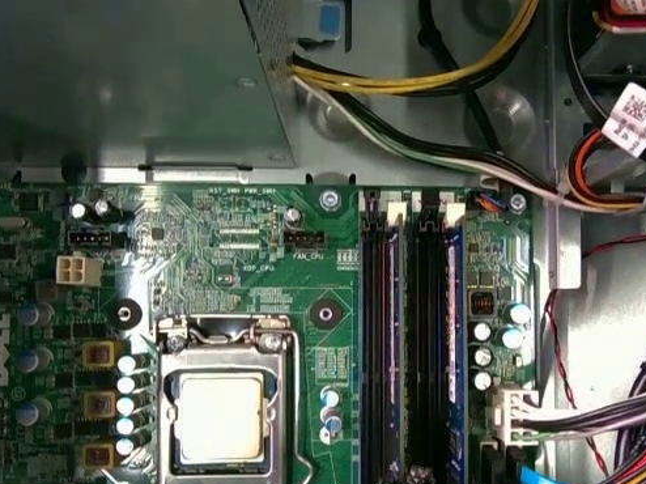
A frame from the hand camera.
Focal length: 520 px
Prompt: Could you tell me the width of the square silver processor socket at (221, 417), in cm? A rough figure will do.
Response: 3 centimeters.

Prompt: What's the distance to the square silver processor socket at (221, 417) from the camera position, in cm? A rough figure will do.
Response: 19 centimeters.

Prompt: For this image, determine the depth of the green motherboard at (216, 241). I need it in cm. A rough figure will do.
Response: 20 centimeters.

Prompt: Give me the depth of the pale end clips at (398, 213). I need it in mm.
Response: 177 millimeters.

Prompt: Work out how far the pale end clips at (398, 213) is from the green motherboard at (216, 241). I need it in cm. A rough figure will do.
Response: 7 centimeters.

